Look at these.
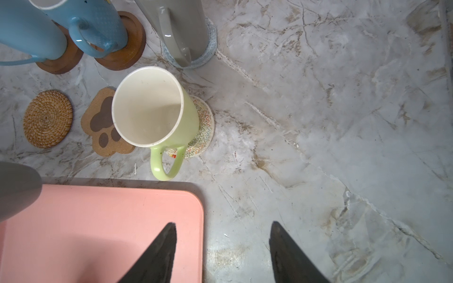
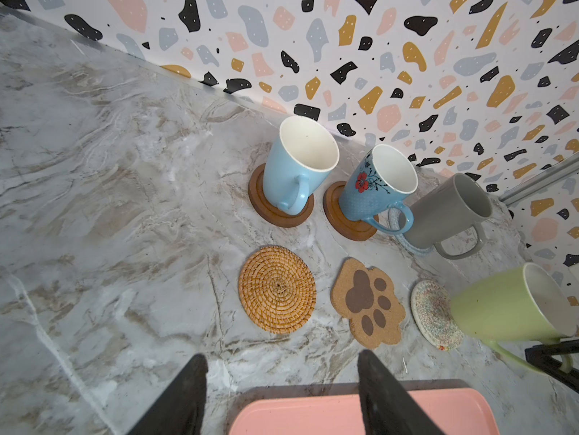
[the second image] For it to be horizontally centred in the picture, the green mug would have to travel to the left.
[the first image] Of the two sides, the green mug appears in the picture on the left.
